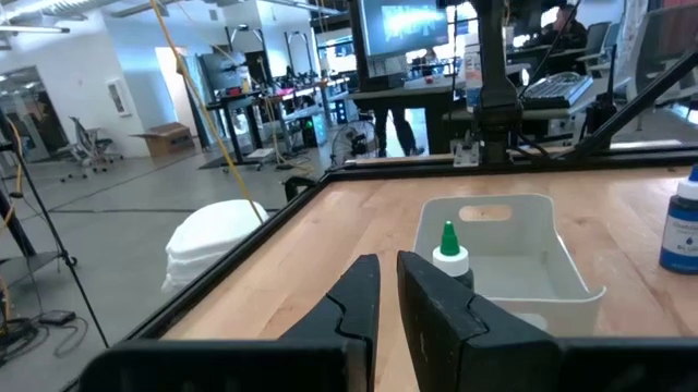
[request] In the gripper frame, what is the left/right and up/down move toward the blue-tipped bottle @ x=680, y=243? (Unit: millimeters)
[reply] right 315, down 104
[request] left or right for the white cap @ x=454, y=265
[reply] right
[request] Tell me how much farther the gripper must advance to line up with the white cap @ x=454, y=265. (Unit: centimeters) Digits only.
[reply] 13.9
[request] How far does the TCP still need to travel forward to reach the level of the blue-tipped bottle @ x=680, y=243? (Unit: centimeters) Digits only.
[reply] 21.7
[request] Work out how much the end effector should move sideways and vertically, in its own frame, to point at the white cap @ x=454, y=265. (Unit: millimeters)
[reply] right 67, down 82
